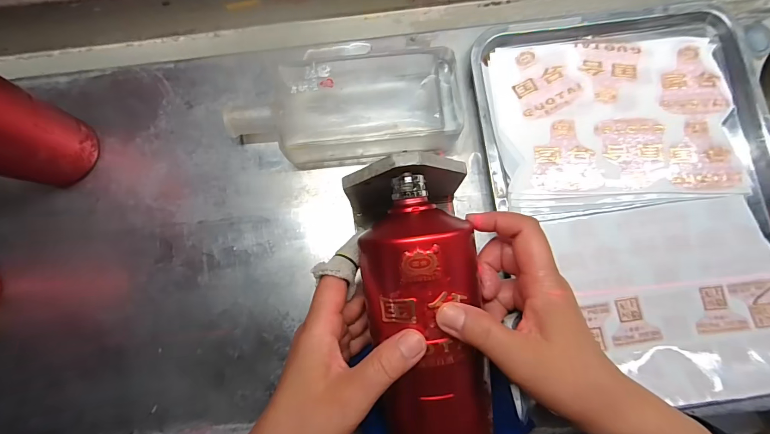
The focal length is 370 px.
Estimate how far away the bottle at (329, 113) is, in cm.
36.9
